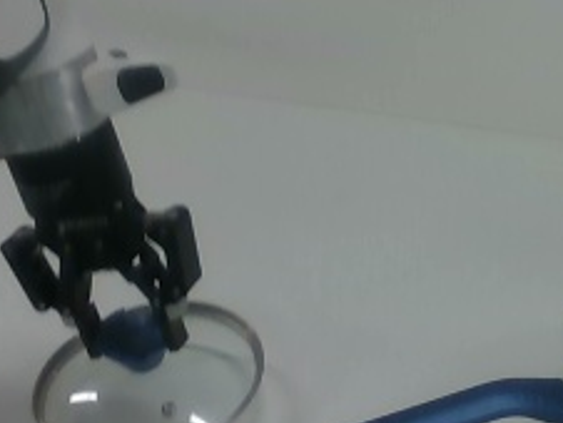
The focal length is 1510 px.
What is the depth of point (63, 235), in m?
1.043
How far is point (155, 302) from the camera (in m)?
1.045
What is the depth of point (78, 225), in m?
1.036
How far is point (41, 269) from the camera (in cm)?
107.5
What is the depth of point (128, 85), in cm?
100.2
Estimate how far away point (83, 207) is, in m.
1.003
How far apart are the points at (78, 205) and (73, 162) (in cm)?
2.9
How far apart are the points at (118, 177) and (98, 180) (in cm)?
1.8
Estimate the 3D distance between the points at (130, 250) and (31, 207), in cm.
7.3
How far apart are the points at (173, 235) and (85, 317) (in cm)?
11.3
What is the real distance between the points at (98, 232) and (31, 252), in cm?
6.6
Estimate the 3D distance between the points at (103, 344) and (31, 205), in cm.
13.6
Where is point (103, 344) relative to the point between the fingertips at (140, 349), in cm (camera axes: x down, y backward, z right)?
-0.3, -1.0, -2.9
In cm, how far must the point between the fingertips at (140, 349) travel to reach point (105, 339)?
3.1
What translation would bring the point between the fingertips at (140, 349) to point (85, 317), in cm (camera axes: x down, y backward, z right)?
-2.4, 0.6, -3.8
